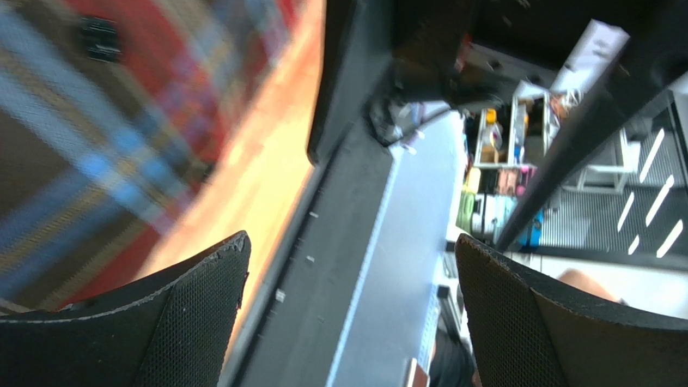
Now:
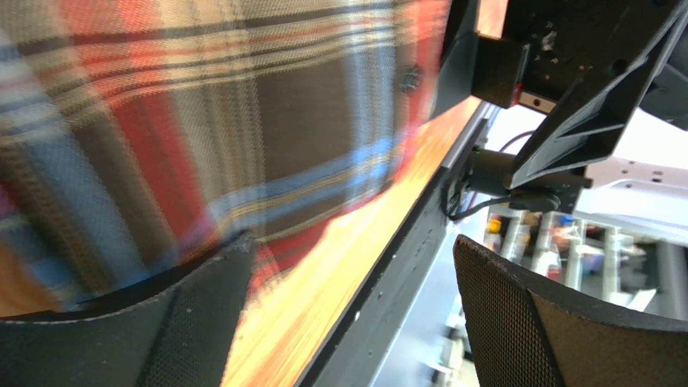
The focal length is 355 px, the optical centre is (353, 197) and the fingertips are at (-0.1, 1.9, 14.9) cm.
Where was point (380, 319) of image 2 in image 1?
[324, 281]
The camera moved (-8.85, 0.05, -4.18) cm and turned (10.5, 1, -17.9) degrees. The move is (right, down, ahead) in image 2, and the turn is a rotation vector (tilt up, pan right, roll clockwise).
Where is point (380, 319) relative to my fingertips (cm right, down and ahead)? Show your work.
Match in image 1: (324, 281)
Lens distortion: small
With the camera's turn undone = (324, 281) rotated by (-10.5, -1, 17.9) degrees = (279, 338)
Shift in x = 279 − 380 = -101 px
Pixels from centre = 279 − 353 = -74 px
Depth = (focal length × move right − pixels from centre × move ahead) ÷ shift = (355 × (-8.85) − (-74) × (-4.18)) ÷ (-101) = (-3141.75 − 309.32) ÷ (-101) = -3451.07 ÷ (-101) = 34.2 cm
Right of the camera = (x − centre x) × depth ÷ focal length = (380 − 353) × 34.2 ÷ 355 = 2.6 cm
Down from the camera = (y − centre y) × depth ÷ focal length = (319 − 197) × 34.2 ÷ 355 = 11.8 cm
Offset = (right, down, depth) − fingertips = (2.6, 11.8, 34.2) − (-0.1, 1.9, 14.9) = (2.7, 9.9, 19.3) cm
Would closing now pinch that exact spot? no
